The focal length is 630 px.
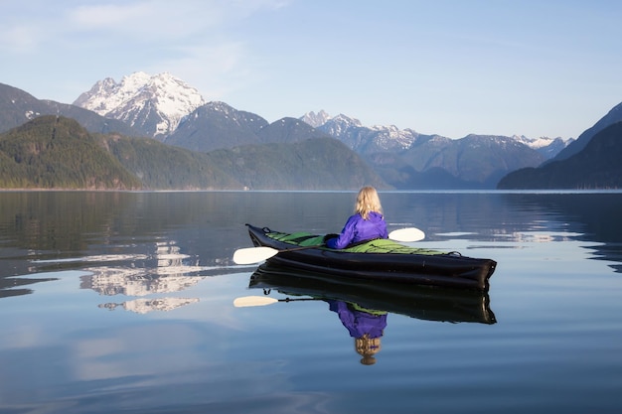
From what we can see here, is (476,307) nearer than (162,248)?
Yes

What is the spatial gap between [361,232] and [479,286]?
13.0 feet

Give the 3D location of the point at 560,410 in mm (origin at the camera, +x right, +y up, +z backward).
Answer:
(2888, -2354, -7227)

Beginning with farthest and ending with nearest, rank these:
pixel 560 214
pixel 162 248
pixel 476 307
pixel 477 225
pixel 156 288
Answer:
pixel 560 214, pixel 477 225, pixel 162 248, pixel 156 288, pixel 476 307

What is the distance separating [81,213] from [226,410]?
50.7 meters

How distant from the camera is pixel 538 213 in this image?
5725 centimetres

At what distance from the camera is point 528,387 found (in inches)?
317

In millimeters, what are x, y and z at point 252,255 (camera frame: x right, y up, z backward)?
(-1724, -1444, -18547)

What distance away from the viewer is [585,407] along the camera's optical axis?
732 cm

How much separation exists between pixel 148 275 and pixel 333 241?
5.64 m

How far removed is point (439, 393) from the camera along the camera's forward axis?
25.8 feet

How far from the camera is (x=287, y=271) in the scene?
64.4ft

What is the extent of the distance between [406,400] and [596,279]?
41.0 feet

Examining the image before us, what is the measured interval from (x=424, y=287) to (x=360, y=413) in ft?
29.3

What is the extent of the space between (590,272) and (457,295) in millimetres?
6766

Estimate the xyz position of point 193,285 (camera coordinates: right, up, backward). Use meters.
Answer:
(-3.23, -2.15, -17.14)

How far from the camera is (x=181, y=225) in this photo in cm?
4103

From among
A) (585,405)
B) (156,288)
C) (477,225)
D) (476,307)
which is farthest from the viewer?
(477,225)

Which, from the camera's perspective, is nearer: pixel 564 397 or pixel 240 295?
pixel 564 397

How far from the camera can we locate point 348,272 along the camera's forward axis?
16.9m

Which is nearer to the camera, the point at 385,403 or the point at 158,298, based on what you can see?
the point at 385,403

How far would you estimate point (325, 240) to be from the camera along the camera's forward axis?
1891 cm

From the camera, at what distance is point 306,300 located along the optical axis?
591 inches
